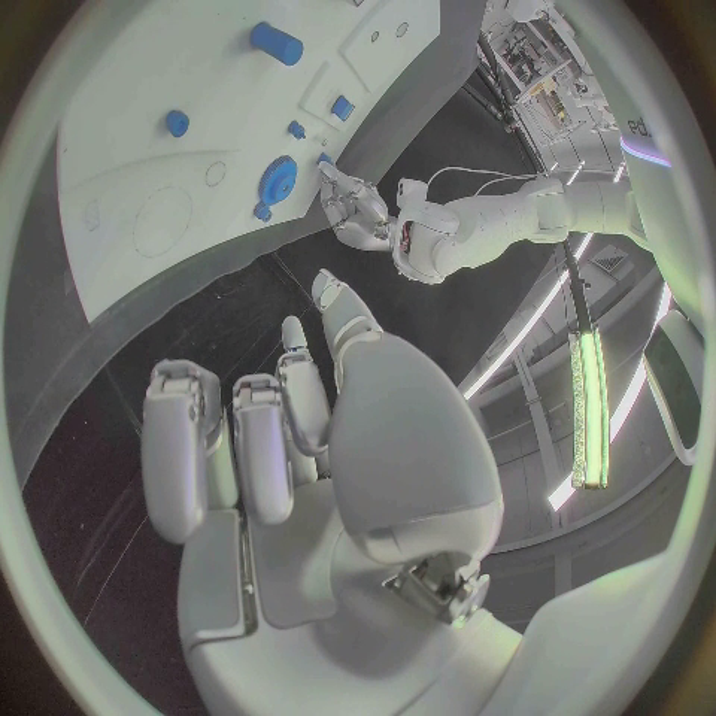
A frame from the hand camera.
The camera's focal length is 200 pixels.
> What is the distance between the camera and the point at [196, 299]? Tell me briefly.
That's 23.1 inches.
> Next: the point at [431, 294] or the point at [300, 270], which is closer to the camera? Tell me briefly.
Should be the point at [300, 270].
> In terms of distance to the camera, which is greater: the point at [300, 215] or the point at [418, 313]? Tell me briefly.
Probably the point at [418, 313].
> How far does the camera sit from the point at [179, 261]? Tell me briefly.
I'd estimate 6.7 inches.
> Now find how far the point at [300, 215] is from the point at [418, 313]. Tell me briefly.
Estimated: 35.2 inches.
